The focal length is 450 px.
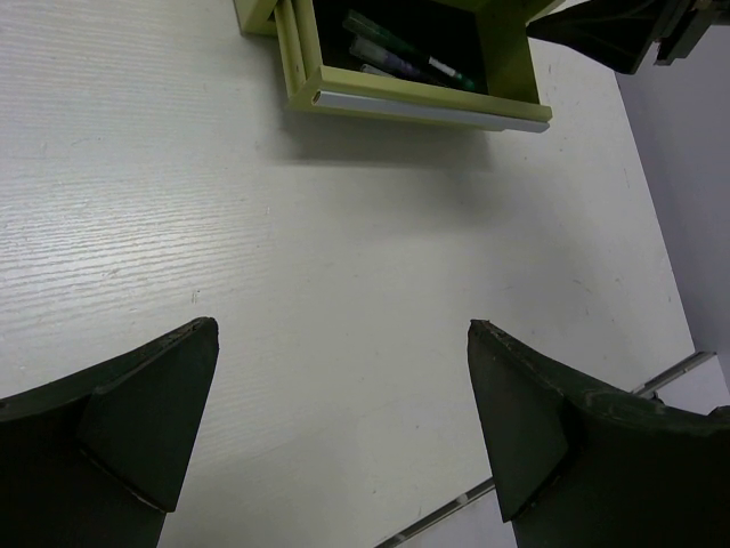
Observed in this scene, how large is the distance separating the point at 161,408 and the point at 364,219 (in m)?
0.278

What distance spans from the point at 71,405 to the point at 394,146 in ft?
1.187

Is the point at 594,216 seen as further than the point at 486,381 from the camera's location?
Yes

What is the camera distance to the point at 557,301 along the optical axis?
1.578 ft

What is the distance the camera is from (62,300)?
0.252 metres

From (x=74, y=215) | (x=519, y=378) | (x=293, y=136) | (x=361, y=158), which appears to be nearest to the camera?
(x=519, y=378)

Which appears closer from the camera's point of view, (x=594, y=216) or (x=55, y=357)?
(x=55, y=357)

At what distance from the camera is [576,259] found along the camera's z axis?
0.514 metres

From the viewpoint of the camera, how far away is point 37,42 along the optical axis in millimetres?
268

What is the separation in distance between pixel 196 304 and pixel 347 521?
0.186m

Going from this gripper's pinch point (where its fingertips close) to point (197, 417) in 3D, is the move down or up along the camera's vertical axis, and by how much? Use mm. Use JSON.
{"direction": "down", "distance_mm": 24}

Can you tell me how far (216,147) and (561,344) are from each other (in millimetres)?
389

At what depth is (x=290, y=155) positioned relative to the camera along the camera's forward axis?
13.54 inches

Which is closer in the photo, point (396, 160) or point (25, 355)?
point (25, 355)

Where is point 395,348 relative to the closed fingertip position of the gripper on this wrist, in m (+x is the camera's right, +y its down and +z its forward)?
(0.037, 0.040, 0.213)

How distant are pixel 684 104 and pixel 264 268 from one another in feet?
2.158

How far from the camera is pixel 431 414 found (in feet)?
1.213

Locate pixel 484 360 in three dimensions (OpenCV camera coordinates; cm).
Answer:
(3.7, 2.4, 12.9)

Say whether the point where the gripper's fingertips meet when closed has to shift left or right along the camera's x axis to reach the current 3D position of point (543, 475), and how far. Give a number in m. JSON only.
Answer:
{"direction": "right", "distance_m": 0.043}

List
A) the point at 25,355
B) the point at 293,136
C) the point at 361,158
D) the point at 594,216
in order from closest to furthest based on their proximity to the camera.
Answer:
1. the point at 25,355
2. the point at 293,136
3. the point at 361,158
4. the point at 594,216

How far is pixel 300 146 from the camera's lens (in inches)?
13.79

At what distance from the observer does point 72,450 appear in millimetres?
75

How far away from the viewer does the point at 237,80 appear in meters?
0.332

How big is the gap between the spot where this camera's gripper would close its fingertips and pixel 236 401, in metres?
0.172

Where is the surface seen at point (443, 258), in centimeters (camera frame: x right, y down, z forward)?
(7.9, -1.8, 40.7)

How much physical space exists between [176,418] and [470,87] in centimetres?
41.7

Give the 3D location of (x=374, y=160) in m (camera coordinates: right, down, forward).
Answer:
(0.016, -0.101, 0.386)
